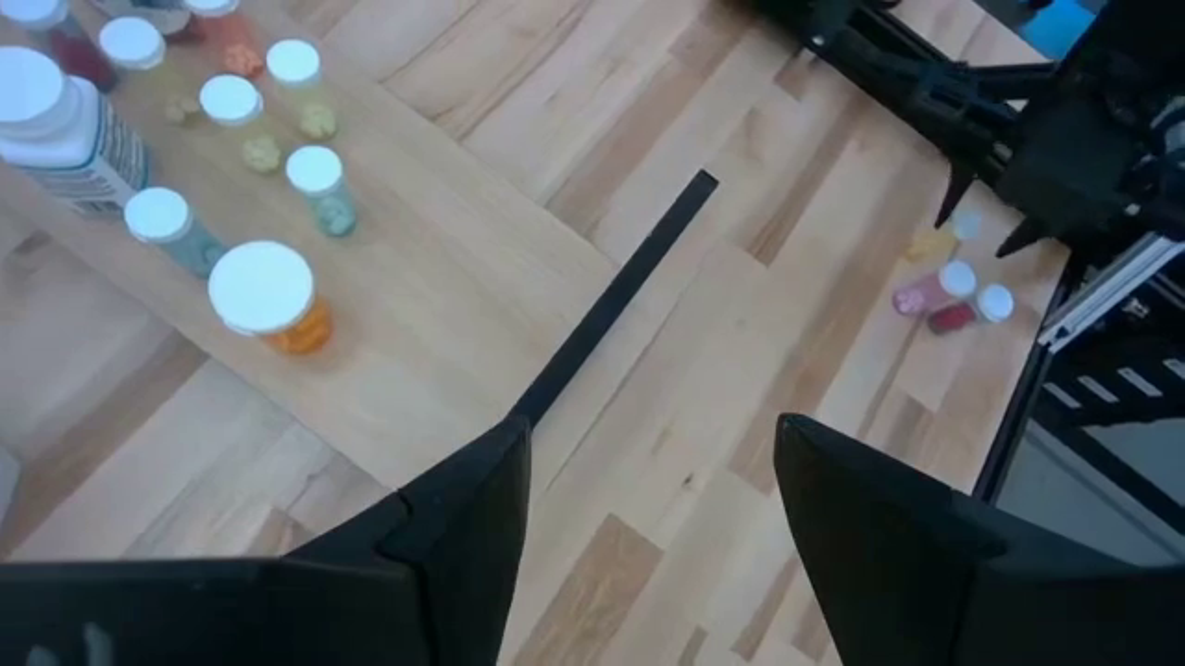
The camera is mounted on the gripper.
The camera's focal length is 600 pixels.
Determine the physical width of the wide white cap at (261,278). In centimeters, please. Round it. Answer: My estimate is 5 cm.
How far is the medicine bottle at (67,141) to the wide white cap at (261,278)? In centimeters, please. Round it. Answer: Roughly 11 cm in a straight line.
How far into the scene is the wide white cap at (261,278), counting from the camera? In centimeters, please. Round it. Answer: The wide white cap at (261,278) sits about 28 cm away.
